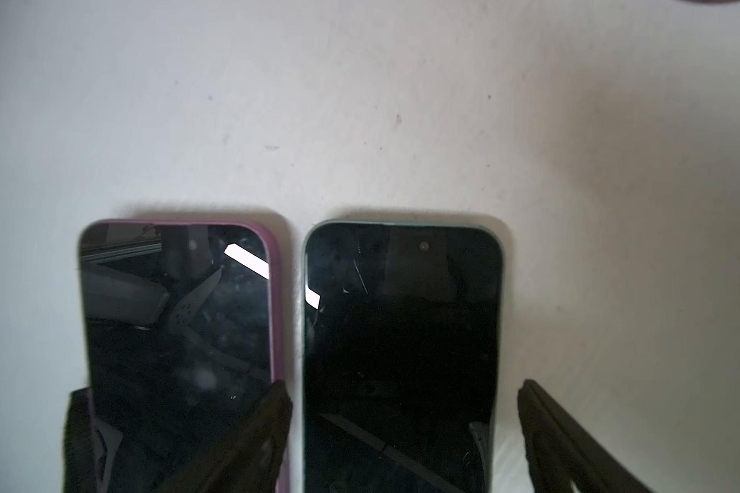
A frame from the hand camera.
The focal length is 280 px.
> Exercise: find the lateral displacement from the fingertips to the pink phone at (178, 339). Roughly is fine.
left by 8 cm
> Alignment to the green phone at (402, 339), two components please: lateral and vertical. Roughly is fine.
right by 0 cm; up by 1 cm
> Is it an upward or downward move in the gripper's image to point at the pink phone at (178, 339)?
up
